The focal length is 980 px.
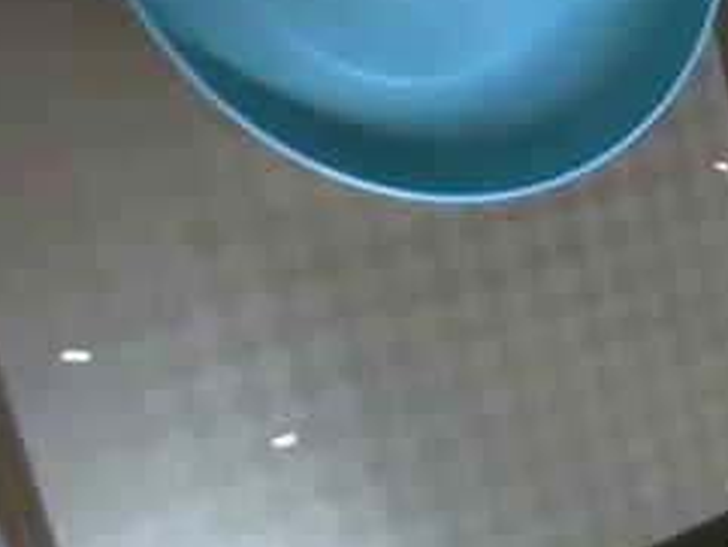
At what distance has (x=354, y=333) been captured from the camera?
0.33m

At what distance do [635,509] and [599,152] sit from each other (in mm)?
143

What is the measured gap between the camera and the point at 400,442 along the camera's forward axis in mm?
336

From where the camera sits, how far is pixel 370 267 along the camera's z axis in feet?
1.09

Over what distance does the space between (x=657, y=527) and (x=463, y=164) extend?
6.34 inches

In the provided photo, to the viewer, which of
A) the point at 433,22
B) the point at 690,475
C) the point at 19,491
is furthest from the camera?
the point at 690,475

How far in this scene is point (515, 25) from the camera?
342mm

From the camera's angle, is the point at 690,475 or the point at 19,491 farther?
the point at 690,475

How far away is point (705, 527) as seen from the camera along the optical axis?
36.9 cm

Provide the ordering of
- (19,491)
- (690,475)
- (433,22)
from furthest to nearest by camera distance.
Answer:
(690,475) → (433,22) → (19,491)

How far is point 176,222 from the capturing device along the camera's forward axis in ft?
1.04

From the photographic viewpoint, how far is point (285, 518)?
0.33m

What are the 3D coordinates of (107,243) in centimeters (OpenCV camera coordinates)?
(-7.4, -0.9, 31.2)

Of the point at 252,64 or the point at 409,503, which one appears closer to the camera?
the point at 252,64

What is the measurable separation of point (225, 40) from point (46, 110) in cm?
5.4

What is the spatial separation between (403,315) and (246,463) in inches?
2.72

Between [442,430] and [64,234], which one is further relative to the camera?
[442,430]

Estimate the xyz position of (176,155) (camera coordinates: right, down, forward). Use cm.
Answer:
(-5.5, -3.6, 31.7)

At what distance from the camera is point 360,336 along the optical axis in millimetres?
333

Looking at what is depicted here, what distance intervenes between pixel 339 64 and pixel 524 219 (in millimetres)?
83

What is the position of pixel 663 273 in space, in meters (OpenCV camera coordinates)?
(0.114, 0.000, 0.363)

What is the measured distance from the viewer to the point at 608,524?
35.7 cm

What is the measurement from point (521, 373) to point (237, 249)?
0.351ft
